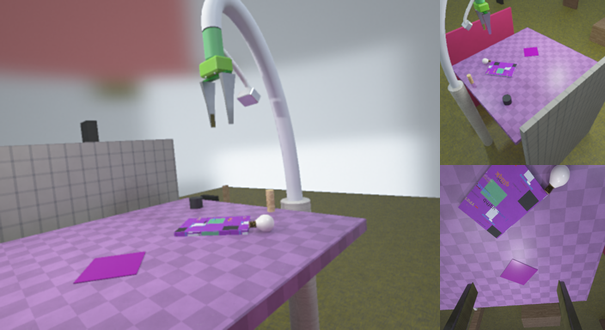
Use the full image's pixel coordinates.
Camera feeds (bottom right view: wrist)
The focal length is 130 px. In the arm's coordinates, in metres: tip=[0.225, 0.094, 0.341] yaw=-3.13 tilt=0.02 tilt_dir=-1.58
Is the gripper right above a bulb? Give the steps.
Bulb: pixel (558, 177)
Spot straight below the gripper: (522, 195)
Error right in the picture: about 0.071 m
Error up in the picture: about 0.038 m
Picture right, in the arm's axes = (cos(yaw), sin(yaw)) = (cos(-3.13), sin(-3.13)) = (-1.000, -0.012)
Picture up, in the arm's axes = (-sin(yaw), cos(yaw)) = (0.012, -1.000)
Move = error right * picture right + error up * picture up = 0.071 * (-1.000, -0.012) + 0.038 * (0.012, -1.000) = (-0.071, -0.039) m
Goal = tip + move = (0.225, 0.094) + (-0.071, -0.039) = (0.154, 0.055) m
Length of the move = sqrt((-0.071)^2 + (-0.039)^2) = 0.081 m
Lined up (within 0.02 m)? 0.081 >= 0.02, so no
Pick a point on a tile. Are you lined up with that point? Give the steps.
Tile: pixel (518, 272)
Spot straight below the gripper: (522, 195)
Error right in the picture: about -0.030 m
Error up in the picture: about -0.266 m
Picture right, in the arm's axes = (cos(yaw), sin(yaw)) = (cos(-3.13), sin(-3.13)) = (-1.000, -0.012)
Picture up, in the arm's axes = (-sin(yaw), cos(yaw)) = (0.012, -1.000)
Move = error right * picture right + error up * picture up = -0.030 * (-1.000, -0.012) + (-0.266) * (0.012, -1.000) = (0.027, 0.266) m
Goal = tip + move = (0.225, 0.094) + (0.027, 0.266) = (0.252, 0.360) m
Length of the move = sqrt(0.027^2 + 0.266^2) = 0.267 m
Lined up (within 0.02 m)? 0.267 >= 0.02, so no
